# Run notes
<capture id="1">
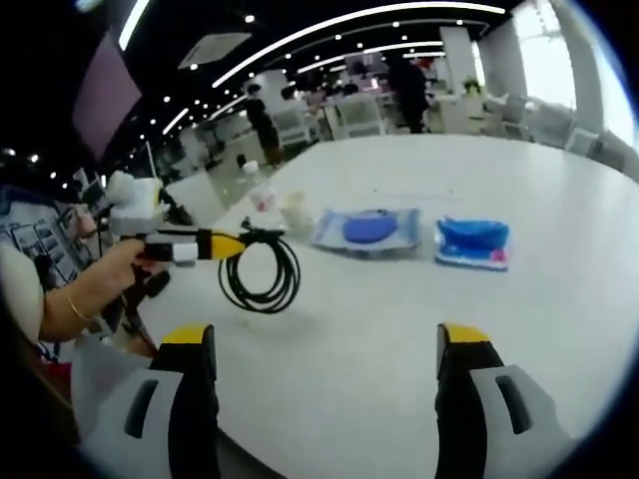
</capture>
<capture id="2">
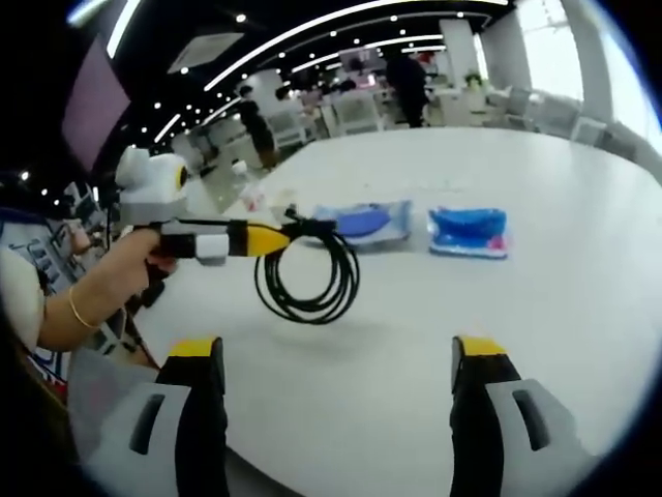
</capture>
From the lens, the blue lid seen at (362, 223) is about 0.4 m away.
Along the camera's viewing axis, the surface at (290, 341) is 0.3 m out.
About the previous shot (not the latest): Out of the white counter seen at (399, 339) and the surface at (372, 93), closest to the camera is the white counter seen at (399, 339).
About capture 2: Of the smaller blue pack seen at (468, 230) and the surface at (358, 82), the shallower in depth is the smaller blue pack seen at (468, 230).
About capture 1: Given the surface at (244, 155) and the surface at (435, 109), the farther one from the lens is the surface at (244, 155).
